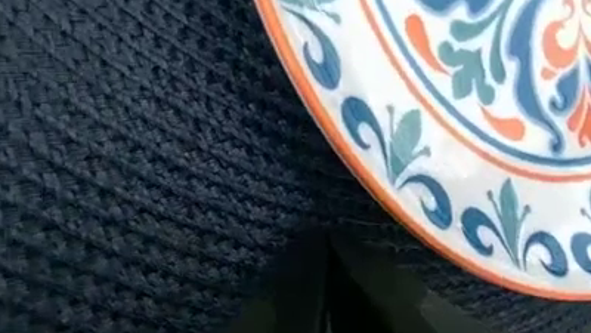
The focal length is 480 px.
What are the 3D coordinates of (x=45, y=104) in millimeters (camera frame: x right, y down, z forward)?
(-46, -12, 87)

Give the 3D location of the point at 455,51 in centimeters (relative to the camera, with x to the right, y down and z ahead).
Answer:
(3.8, -2.7, 11.5)

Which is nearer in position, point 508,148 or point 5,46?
point 5,46

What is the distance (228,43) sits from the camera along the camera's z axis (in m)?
0.102

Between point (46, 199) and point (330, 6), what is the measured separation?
0.066 m

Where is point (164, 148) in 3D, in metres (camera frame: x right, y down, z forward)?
(-0.027, -0.004, 0.097)

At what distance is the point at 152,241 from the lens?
3.76 inches

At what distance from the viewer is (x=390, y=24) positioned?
10.7 cm

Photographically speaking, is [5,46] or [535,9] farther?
[535,9]

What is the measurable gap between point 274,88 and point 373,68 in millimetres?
22

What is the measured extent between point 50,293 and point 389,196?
68 millimetres

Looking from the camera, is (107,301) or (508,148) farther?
(508,148)

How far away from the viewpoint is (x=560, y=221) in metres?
0.123

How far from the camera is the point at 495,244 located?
11.1 cm

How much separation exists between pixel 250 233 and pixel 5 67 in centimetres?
5.7

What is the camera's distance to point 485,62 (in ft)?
0.386

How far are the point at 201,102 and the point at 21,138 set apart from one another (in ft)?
0.113

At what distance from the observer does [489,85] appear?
0.386 ft

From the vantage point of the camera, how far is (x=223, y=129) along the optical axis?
0.101 m

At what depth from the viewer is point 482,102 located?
0.384 feet

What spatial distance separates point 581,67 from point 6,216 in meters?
0.140
